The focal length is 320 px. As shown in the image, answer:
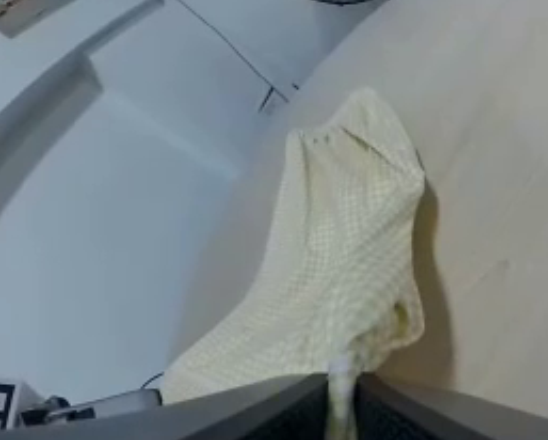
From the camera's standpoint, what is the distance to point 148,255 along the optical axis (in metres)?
1.132

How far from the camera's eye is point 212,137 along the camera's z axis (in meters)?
1.451

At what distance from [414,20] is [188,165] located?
110.2 centimetres

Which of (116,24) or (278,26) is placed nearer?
(116,24)

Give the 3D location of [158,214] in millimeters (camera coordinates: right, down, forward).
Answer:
(-431, -20, 1215)

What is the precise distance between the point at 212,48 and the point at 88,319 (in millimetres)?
1346

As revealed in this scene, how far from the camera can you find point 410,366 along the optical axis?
17.4cm

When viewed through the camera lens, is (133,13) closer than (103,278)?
No

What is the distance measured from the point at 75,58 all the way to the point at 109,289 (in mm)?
884

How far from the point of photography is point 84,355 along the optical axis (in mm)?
890

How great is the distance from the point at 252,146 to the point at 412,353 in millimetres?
1452

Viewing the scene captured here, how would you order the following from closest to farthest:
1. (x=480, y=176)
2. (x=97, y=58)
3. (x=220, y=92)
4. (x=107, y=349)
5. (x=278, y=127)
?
(x=480, y=176) < (x=278, y=127) < (x=107, y=349) < (x=97, y=58) < (x=220, y=92)

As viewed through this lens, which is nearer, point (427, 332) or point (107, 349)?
point (427, 332)

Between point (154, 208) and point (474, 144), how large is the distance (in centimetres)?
116.7

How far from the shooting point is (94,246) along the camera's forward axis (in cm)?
104.3

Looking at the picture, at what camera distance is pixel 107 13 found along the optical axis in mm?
1239

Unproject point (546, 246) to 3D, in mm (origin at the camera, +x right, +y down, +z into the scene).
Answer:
(141, 15, 130)

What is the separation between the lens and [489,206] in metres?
0.173

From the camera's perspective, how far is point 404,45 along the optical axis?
402 millimetres

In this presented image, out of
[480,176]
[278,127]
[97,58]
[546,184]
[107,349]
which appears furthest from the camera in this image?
[97,58]

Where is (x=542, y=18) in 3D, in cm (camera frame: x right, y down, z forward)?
(22.6, -18.3, 19.2)

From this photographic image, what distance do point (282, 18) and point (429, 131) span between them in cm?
158.3

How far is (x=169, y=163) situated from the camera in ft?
4.313
